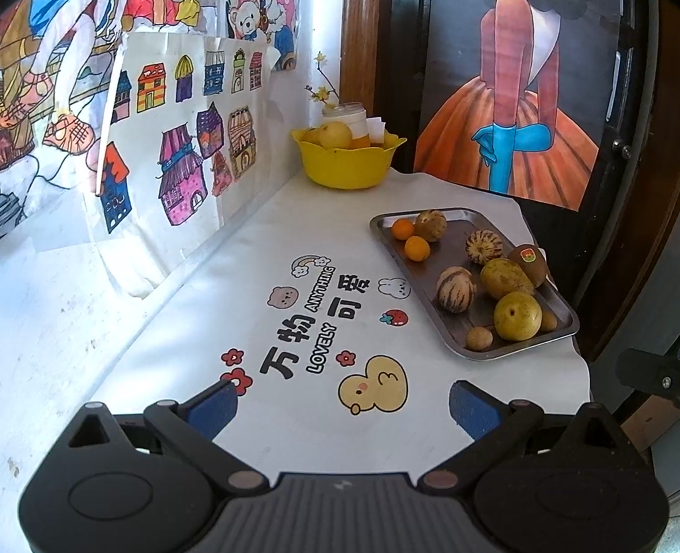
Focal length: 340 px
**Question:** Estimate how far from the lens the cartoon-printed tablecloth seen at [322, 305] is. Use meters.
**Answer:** 0.361 m.

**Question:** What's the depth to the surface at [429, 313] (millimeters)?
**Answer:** 342 mm.

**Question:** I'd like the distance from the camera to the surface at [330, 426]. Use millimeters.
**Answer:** 242 mm.

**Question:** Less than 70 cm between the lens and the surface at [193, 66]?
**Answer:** Yes.

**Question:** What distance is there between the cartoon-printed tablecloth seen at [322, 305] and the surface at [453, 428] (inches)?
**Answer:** 7.4 in.

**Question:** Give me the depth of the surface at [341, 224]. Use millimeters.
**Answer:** 514 mm.

